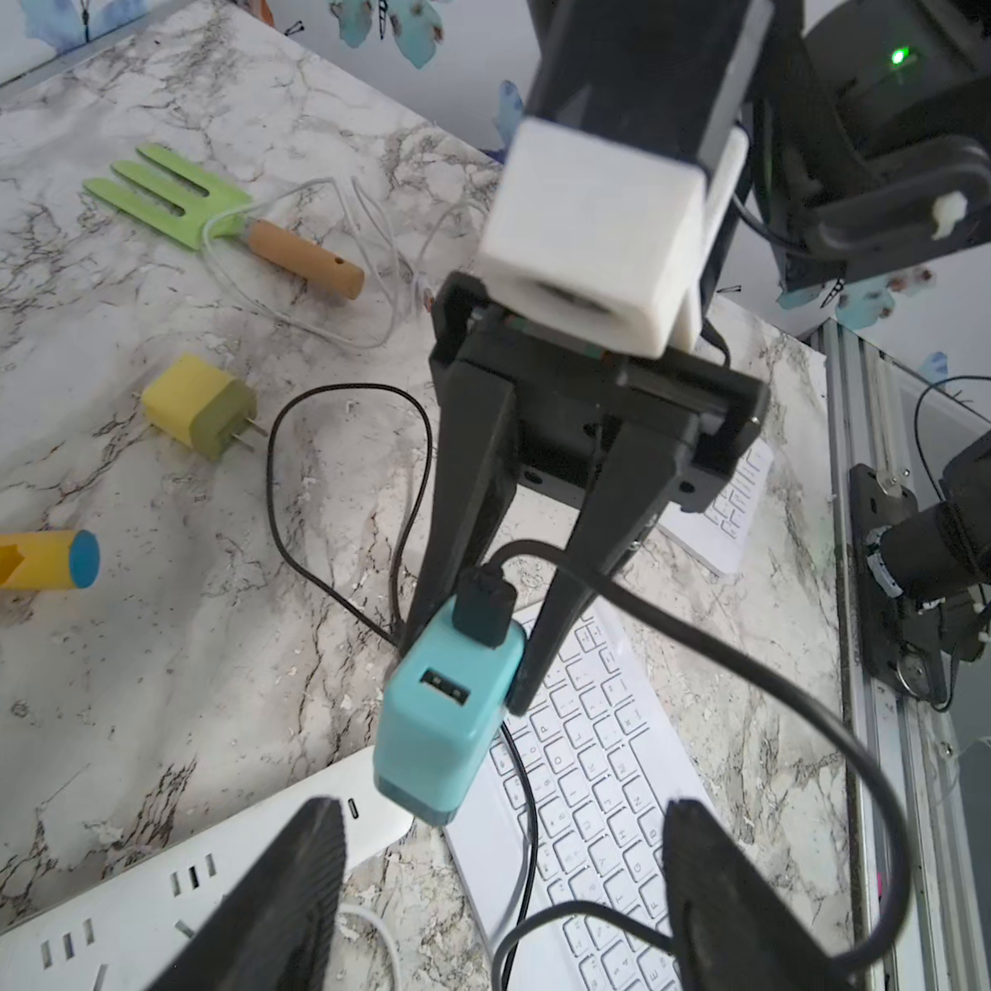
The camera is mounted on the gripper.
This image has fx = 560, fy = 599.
<question>To center the white power strip @ (126, 918) on the gripper's axis, what sideways and vertical motion is required, in cm? Number only. Count right and down as positive.</question>
<answer>[-14.0, 13.6]</answer>
<question>Determine whether the gripper is lined up with the teal charger @ (443, 713) to a tolerance of 3 cm.</question>
<answer>Yes</answer>
<question>Depth estimate for the yellow charger @ (198, 411), please. [cm] Number only.</question>
<answer>30.6</answer>
<question>how far is the yellow charger @ (198, 411) off the gripper centerline, left or right, in cm? Number only. Count right as positive.</question>
<answer>-16.4</answer>
